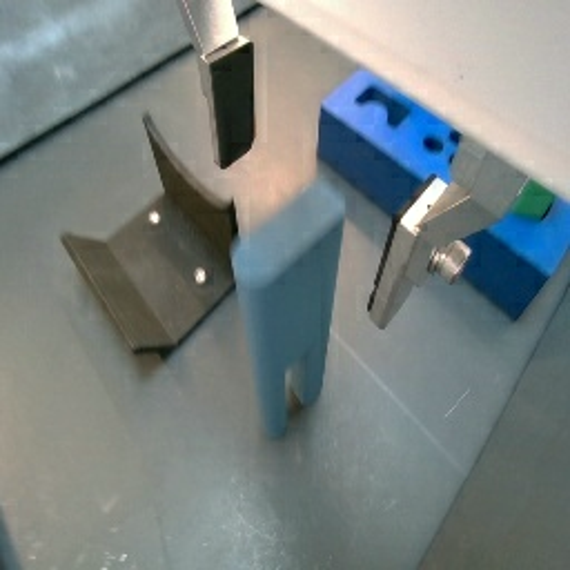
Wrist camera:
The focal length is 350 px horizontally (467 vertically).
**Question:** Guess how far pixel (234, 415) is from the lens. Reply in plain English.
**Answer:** Close to 26.4 cm.

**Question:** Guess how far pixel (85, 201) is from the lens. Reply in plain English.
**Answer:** Close to 36.7 cm.

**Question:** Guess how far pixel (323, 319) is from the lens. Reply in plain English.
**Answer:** Close to 19.6 cm.

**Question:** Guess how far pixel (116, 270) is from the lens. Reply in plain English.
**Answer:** Close to 31.1 cm.

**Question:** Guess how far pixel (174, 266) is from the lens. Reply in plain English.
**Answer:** Close to 31.8 cm.

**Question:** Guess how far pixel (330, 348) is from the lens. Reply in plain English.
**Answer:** Close to 28.6 cm.

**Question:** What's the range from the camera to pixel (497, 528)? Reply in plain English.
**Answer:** Maybe 20.0 cm.

